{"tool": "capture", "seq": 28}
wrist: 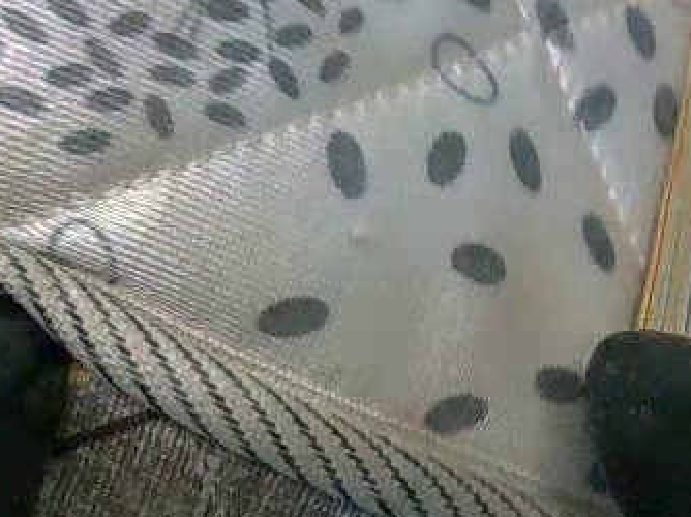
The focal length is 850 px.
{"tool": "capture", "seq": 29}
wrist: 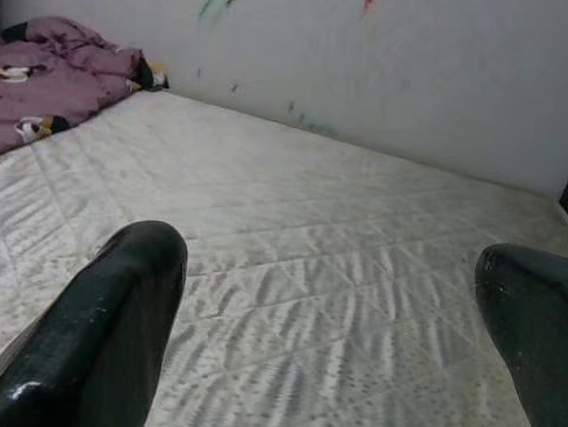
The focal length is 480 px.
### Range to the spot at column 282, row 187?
~1063 mm.

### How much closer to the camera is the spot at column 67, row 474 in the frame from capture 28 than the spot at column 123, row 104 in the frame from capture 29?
1235 mm.

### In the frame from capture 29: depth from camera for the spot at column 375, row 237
~949 mm.

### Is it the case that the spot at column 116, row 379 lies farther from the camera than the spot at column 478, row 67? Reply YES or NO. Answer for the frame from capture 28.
NO.

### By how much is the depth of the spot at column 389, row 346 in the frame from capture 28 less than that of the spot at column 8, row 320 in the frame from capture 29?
482 mm.

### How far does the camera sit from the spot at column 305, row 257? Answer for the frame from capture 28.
~100 mm.

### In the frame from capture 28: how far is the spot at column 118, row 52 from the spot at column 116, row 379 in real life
~36 mm.

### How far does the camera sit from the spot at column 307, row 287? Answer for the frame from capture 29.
~759 mm.

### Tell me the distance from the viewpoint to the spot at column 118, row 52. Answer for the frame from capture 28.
~92 mm.

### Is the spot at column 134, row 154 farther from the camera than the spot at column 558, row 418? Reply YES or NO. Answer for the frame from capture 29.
YES.

